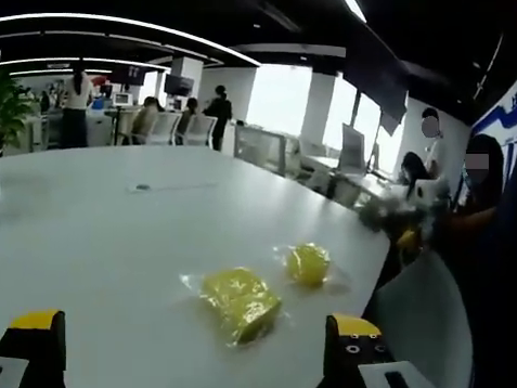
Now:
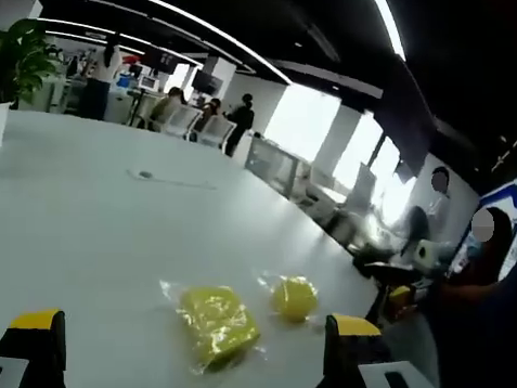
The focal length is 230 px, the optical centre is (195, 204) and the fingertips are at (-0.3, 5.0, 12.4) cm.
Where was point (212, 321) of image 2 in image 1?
[234, 299]
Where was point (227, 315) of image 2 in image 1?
[246, 291]
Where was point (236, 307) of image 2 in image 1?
[254, 282]
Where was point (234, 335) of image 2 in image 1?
[259, 305]
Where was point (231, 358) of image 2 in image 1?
[260, 328]
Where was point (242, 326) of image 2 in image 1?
[263, 297]
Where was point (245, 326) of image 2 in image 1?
[266, 297]
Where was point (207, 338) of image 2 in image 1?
[233, 313]
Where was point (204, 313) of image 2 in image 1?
[226, 294]
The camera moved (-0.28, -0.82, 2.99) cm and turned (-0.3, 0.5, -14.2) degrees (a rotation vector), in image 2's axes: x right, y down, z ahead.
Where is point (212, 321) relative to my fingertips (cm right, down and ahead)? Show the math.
Same point in image 1: (234, 299)
Lens distortion: too large to triangulate
Estimated depth ≈ 22.7 cm
Right of the camera ≈ 1.8 cm
Down from the camera ≈ 12.8 cm
Offset = (right, down, depth) - fingertips = (1.8, 12.8, 22.7) - (-0.3, 5.0, 12.4) = (2.1, 7.8, 10.3) cm
Between the fingers? no
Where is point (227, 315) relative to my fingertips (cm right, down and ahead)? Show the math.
Same point in image 1: (246, 291)
Lens distortion: too large to triangulate
Estimated depth ≈ 24.0 cm
Right of the camera ≈ 3.6 cm
Down from the camera ≈ 12.8 cm
Offset = (right, down, depth) - fingertips = (3.6, 12.8, 24.0) - (-0.3, 5.0, 12.4) = (3.9, 7.8, 11.6) cm
Between the fingers? no
